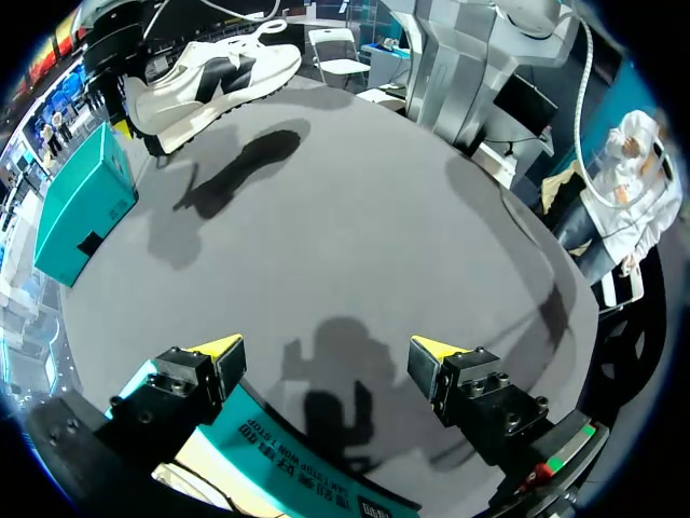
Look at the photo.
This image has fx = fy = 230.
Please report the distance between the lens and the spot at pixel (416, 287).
0.303m

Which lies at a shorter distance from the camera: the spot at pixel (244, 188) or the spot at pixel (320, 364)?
the spot at pixel (320, 364)

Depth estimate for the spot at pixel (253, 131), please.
0.431m

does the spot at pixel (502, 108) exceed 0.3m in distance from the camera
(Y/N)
Y

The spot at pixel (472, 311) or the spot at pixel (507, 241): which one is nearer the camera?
the spot at pixel (472, 311)

